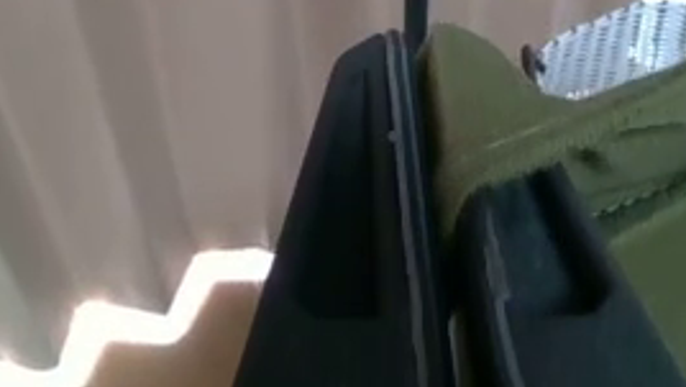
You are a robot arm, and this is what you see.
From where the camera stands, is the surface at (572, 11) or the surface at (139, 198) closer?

The surface at (139, 198).

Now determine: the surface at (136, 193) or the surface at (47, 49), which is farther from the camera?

The surface at (136, 193).

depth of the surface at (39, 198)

~42 inches.

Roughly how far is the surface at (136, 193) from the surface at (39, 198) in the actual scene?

~5 inches.

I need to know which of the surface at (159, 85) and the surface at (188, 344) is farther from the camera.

The surface at (188, 344).

